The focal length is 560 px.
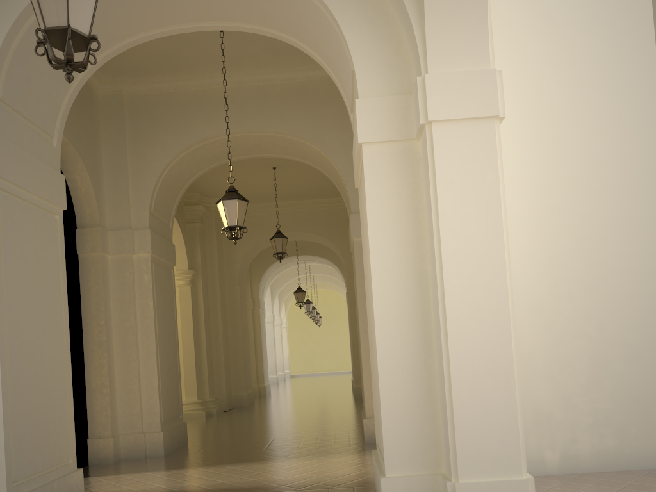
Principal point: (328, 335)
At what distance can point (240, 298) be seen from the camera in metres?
18.5

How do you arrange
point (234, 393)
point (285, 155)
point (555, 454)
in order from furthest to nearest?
point (234, 393), point (285, 155), point (555, 454)

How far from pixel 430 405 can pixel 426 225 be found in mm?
1687

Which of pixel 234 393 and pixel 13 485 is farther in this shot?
pixel 234 393

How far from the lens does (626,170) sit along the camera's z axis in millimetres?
6656

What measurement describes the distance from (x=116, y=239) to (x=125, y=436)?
3428mm

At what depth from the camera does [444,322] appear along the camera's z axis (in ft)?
16.1

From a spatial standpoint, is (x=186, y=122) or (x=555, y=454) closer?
(x=555, y=454)

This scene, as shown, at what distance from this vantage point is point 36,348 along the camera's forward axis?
604 centimetres

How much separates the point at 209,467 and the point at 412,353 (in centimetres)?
453

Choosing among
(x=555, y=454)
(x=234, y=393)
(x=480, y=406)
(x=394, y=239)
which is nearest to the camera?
(x=480, y=406)

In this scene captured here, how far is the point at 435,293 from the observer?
5.03 m

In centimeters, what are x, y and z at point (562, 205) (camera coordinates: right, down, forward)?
(279, -154, 666)

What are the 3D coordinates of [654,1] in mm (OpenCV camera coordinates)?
(844, -864, 1451)

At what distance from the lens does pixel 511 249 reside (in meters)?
6.67

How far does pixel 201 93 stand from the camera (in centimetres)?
998

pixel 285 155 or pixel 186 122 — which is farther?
pixel 285 155

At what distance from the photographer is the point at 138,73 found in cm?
961

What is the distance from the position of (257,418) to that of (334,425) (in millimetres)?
3294

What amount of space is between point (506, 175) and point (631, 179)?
1469mm

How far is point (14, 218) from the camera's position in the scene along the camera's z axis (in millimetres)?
5783

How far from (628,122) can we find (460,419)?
446cm

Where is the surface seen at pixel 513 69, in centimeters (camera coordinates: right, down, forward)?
(222, -319, 672)
